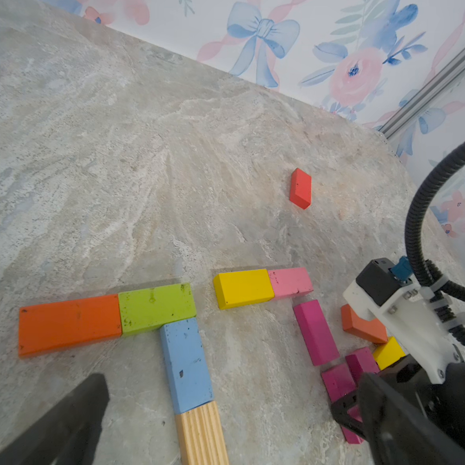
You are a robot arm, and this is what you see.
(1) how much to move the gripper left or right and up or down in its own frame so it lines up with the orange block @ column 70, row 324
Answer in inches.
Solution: 4.3 inches left, 1.7 inches down.
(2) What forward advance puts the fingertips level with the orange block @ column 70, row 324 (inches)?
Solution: Around 2.8 inches.
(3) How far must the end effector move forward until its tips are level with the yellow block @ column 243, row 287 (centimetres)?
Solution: Around 14.3 centimetres.
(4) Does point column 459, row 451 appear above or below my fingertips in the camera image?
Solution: Below.
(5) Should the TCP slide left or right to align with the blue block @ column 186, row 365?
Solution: Left.
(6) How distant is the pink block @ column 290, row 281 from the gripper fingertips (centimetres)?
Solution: Around 20.3 centimetres.
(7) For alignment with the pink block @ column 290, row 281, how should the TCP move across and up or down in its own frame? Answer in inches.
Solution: 2.4 inches right, 3.4 inches down.
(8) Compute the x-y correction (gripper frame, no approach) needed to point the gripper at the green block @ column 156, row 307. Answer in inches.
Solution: 2.4 inches left, 2.2 inches down.
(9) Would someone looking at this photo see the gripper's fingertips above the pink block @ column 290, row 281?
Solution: No.
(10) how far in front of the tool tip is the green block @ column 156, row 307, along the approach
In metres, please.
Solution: Around 0.098 metres.
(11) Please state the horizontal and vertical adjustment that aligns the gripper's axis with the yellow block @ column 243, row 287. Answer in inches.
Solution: 0.4 inches right, 2.8 inches down.
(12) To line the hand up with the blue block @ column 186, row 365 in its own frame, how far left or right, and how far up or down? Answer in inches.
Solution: 1.4 inches left, 3.3 inches down.
